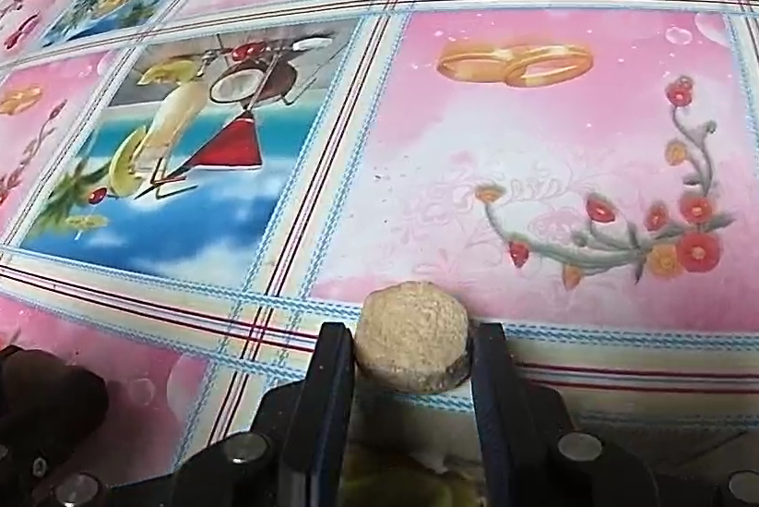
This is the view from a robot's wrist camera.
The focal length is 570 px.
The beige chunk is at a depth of 11.5 cm.
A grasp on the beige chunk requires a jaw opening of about 2.4 cm.
